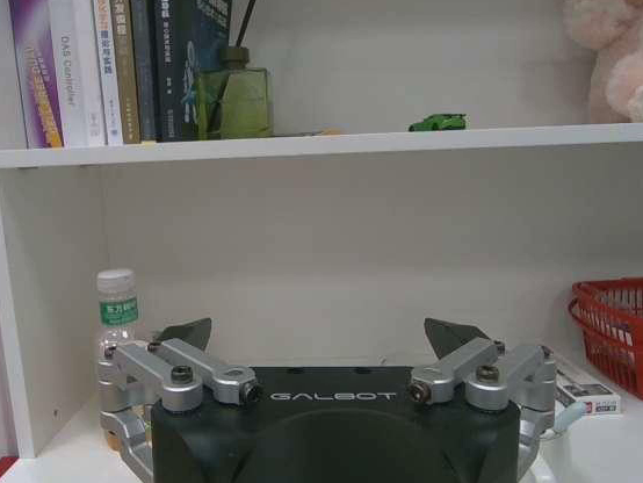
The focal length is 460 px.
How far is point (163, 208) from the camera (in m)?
0.71
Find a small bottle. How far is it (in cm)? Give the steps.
Pixel: (116, 285)
Endpoints: (100, 314), (137, 314)
Apparent span = 137 - 100 = 37 px
True span ~ 4.0 cm
Depth = focal length * true span / apparent span = 460 * 4.0 / 37 = 49.7 cm
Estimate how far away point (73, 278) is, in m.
0.62
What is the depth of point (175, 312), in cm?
74.0
